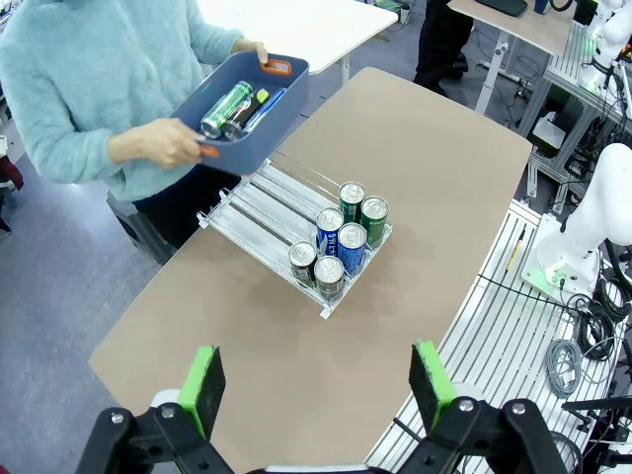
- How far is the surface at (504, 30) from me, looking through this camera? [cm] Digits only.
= 124.0
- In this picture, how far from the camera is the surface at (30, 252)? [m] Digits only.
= 1.842
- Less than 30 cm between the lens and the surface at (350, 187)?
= Nope.
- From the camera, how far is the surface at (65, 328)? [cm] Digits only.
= 159.2
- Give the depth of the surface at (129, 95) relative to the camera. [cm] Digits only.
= 61.1
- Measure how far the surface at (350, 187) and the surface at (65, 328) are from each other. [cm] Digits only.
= 182.7
